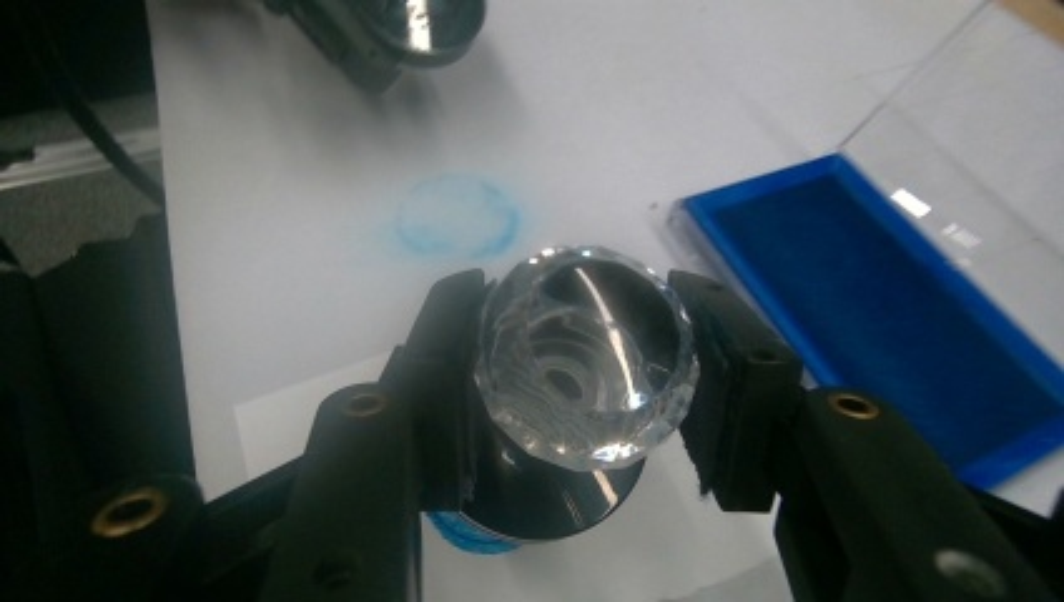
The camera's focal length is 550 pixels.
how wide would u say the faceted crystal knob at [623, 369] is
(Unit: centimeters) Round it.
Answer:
around 3 centimeters
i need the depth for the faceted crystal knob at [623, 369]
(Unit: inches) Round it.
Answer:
around 3 inches
